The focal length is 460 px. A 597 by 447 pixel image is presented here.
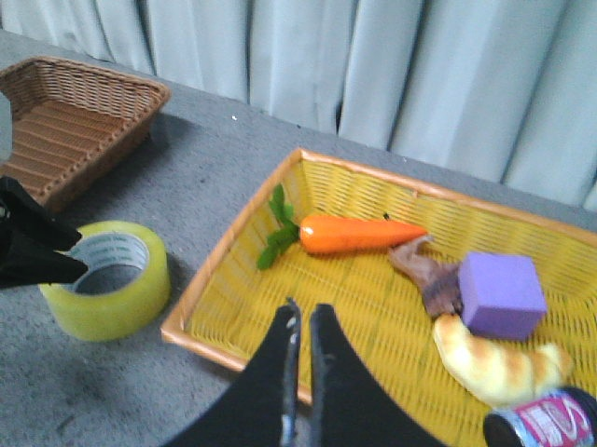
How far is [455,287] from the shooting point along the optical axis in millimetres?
446

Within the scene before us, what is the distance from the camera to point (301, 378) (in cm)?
9.8

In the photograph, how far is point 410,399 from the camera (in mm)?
388

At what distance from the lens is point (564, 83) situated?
0.542 metres

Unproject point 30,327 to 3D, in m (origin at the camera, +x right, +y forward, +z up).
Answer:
(-0.250, 0.424, -0.105)

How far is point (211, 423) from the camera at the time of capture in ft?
0.220

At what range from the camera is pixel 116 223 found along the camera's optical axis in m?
0.463

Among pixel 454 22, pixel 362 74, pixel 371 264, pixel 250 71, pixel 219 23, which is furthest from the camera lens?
pixel 250 71

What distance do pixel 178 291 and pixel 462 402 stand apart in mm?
283

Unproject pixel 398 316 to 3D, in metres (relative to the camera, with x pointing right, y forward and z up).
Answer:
(0.095, 0.450, -0.101)

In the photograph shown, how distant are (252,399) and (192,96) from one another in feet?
2.354

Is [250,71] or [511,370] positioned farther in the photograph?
[250,71]

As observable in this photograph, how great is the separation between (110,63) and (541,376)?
0.774m

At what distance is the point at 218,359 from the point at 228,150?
14.21 inches

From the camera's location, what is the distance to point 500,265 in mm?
429

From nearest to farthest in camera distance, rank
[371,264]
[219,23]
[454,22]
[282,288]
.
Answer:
[282,288]
[371,264]
[454,22]
[219,23]

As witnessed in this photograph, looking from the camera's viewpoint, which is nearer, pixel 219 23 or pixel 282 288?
pixel 282 288

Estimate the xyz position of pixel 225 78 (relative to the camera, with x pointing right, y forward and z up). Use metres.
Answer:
(-0.120, 0.717, 0.212)

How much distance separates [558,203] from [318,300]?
1.213 feet

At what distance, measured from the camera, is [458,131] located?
23.60 inches

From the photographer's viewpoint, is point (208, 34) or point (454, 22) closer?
point (454, 22)

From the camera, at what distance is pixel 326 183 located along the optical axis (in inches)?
21.19

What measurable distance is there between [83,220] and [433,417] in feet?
1.370
